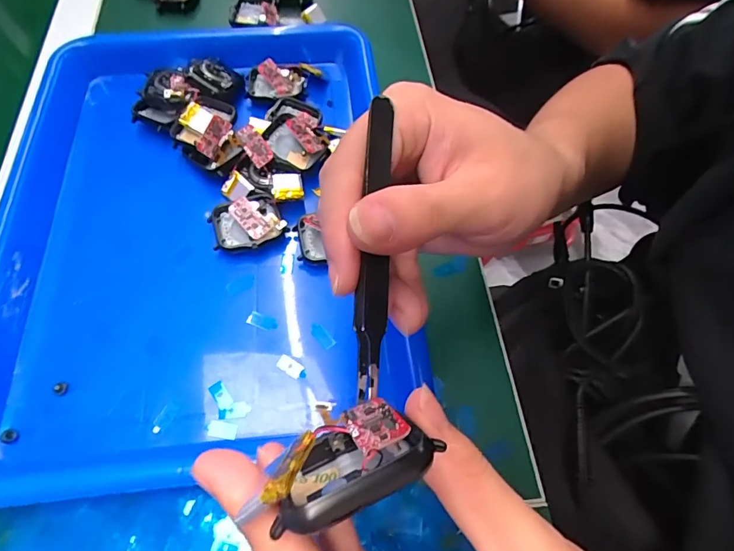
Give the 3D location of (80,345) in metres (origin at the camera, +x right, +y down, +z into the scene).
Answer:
(-0.171, 0.041, 0.262)

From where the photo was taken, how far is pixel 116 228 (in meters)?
0.301

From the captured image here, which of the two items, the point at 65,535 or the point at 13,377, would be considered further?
the point at 13,377

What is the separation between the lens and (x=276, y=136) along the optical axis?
12.44 inches

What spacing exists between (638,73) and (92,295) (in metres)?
0.383

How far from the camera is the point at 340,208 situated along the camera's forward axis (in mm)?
157

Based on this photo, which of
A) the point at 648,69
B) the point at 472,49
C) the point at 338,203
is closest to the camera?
the point at 338,203

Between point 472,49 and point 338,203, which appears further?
point 472,49

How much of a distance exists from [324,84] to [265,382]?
0.798 feet

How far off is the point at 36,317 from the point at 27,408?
0.054 meters

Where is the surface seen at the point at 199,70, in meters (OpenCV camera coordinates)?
(-0.127, -0.154, 0.328)

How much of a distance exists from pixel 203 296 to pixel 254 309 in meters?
0.035

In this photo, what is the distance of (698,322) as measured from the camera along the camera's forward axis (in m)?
0.287

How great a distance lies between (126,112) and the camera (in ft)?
1.080

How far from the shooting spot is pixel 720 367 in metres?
0.280

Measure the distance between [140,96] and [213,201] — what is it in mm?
106

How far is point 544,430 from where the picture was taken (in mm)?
339

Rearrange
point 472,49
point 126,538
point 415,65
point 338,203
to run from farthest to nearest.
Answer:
1. point 472,49
2. point 415,65
3. point 126,538
4. point 338,203

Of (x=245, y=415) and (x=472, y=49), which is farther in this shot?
(x=472, y=49)

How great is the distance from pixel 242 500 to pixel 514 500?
0.077m

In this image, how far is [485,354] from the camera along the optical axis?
0.277 metres

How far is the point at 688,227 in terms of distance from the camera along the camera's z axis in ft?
0.916

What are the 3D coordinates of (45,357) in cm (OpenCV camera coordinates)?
(-18.8, 4.7, 25.5)
